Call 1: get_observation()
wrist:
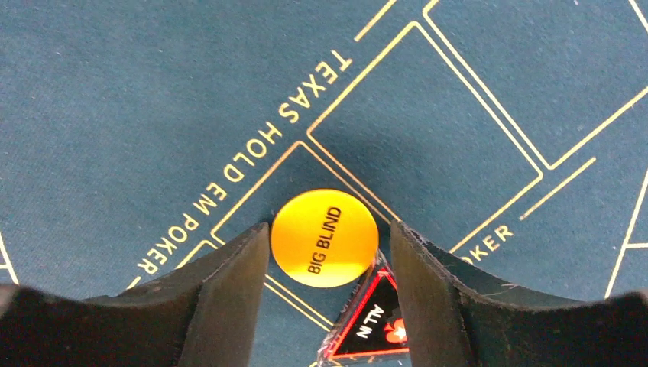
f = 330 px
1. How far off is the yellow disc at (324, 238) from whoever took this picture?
0.150 metres
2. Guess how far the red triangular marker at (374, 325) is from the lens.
0.163 metres
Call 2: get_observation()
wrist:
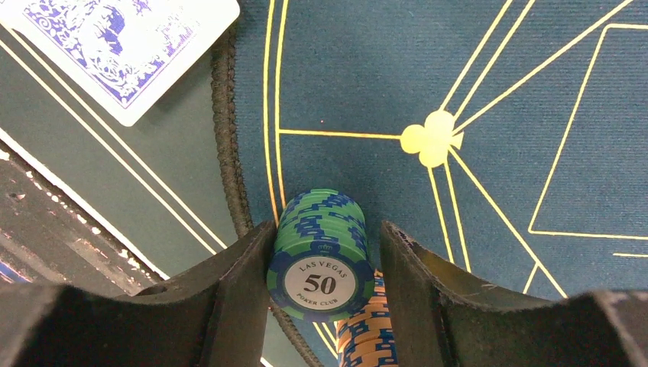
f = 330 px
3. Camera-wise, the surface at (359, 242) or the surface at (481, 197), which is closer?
The surface at (359, 242)
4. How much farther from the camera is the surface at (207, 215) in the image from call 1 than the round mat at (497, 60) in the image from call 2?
0.022 metres
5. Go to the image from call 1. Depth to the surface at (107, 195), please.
0.140 metres
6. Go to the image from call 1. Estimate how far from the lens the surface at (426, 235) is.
0.154 metres
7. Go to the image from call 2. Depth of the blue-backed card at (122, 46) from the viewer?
0.112 metres
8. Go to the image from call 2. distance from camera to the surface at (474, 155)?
0.140 metres
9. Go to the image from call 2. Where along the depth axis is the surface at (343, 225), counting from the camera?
0.126 metres
